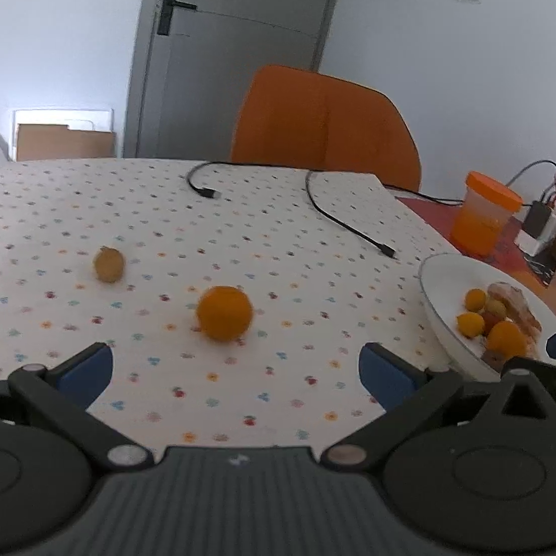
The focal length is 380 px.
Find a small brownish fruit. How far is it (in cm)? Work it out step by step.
Position in the image: (108, 264)
Opposite edges: (106, 284), (111, 247)
Apparent span = √((111 - 106)² + (284 - 247)²) = 37 px
Real span ≈ 2.9 cm
Depth = focal length × real span / apparent span = 380 × 2.9 / 37 = 29.8 cm
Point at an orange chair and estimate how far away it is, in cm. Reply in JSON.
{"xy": [325, 123], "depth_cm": 77.2}
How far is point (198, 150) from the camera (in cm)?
168.8
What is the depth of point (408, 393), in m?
0.093
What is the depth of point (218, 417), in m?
0.200
